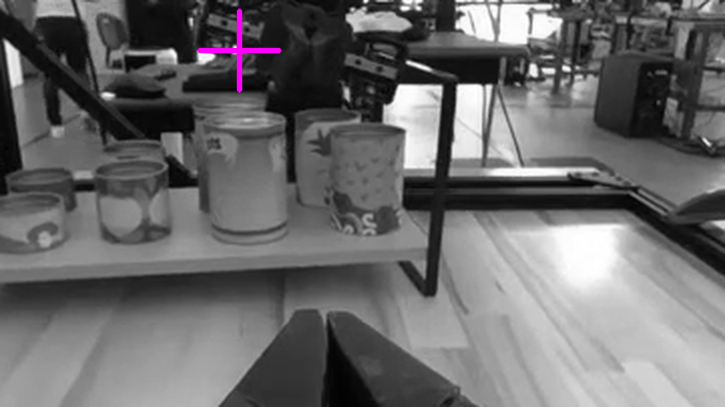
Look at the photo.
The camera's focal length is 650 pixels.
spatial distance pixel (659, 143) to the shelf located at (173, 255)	185 inches
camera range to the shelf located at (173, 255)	20 inches
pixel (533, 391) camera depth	17 inches
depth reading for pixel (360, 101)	25 inches
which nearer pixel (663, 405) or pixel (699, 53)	pixel (663, 405)
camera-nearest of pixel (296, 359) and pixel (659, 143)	pixel (296, 359)
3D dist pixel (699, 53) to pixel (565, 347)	185 inches
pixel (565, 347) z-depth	19 inches
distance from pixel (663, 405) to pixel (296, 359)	16 inches
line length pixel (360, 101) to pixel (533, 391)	12 inches
